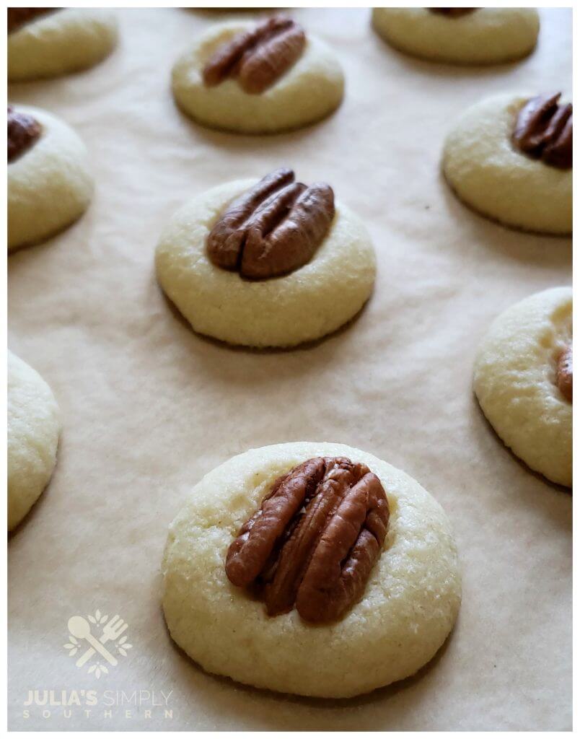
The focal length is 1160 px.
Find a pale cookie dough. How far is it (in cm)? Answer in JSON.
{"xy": [286, 639], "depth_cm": 19.0}
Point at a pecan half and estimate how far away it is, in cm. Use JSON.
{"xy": [312, 540], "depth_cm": 19.2}
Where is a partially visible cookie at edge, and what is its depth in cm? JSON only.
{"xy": [531, 380], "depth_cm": 22.1}
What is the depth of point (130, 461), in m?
0.22
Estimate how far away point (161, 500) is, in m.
0.22
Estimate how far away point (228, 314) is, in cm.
23.6
